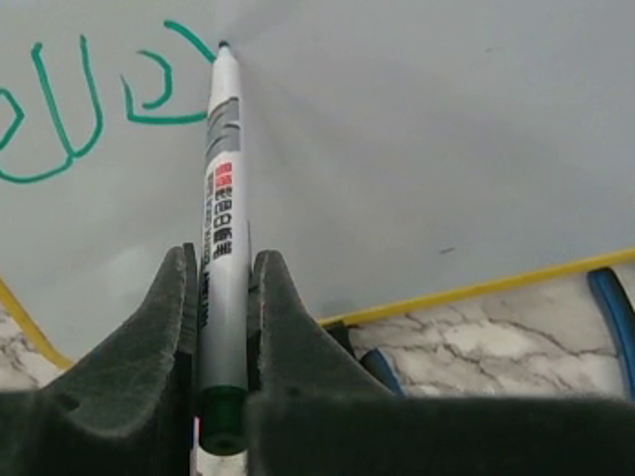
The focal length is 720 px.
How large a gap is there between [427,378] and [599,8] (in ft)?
0.530

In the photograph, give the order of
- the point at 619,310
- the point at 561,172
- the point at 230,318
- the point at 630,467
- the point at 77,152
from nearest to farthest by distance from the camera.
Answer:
1. the point at 630,467
2. the point at 230,318
3. the point at 77,152
4. the point at 561,172
5. the point at 619,310

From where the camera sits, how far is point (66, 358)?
30.3 cm

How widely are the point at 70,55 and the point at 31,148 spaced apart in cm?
3.9

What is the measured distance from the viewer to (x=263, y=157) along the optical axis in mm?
242

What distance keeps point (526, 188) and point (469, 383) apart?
3.49 inches

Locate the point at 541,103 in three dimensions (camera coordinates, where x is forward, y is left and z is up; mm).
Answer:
(238, -73, 45)

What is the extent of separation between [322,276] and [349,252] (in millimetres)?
16

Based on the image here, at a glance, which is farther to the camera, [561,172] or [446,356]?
[446,356]

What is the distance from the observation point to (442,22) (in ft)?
0.707

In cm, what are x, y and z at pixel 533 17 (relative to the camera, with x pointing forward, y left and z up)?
(21.7, -6.6, 6.7)

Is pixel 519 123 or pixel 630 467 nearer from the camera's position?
pixel 630 467

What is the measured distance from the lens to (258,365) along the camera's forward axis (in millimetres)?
96

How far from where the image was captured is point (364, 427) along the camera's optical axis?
0.125ft

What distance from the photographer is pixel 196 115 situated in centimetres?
23.0

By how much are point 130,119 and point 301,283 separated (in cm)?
9.7

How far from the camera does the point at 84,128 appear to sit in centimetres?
22.9

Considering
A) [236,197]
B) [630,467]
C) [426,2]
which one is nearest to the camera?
[630,467]

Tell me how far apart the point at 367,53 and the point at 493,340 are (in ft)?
0.475

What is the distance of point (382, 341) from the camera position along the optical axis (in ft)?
1.034

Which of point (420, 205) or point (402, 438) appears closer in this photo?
point (402, 438)

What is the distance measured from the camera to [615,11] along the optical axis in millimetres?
218

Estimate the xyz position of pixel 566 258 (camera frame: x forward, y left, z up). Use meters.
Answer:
(0.288, -0.097, -0.007)
